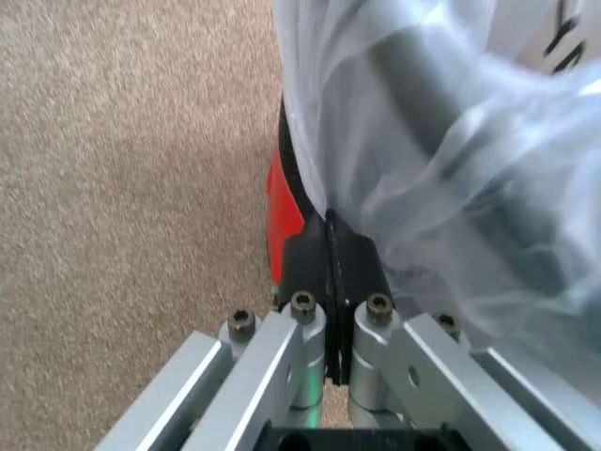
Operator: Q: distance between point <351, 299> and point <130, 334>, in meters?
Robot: Roughly 0.25 meters.
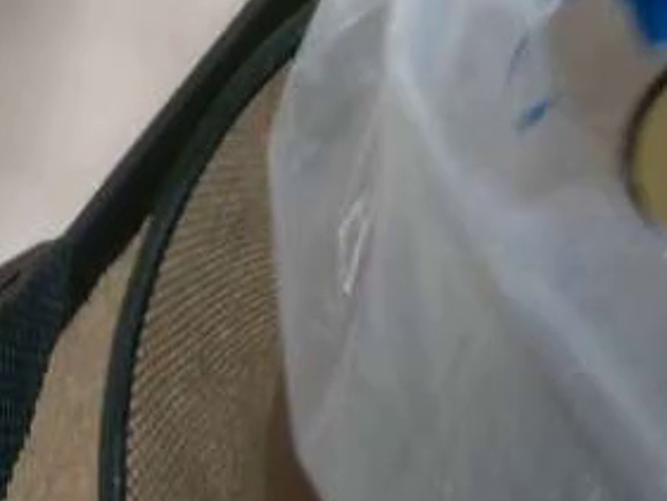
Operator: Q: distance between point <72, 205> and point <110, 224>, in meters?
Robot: Roughly 0.03 meters.
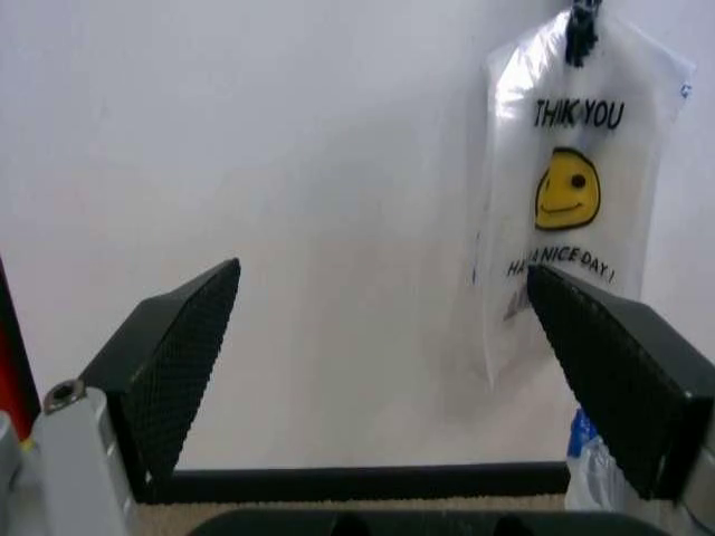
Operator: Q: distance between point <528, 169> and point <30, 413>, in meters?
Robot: Roughly 0.81 meters.
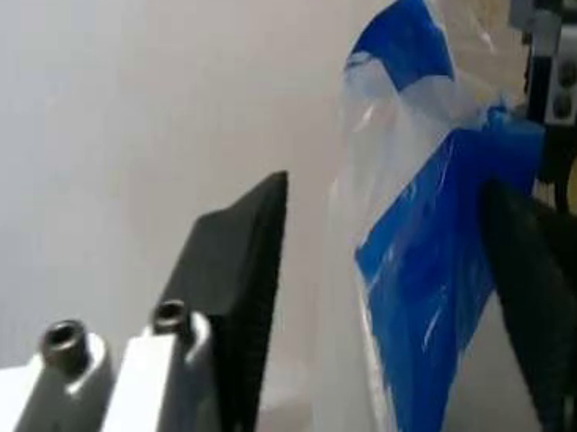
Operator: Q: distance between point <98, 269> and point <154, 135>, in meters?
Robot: Roughly 0.10 meters.
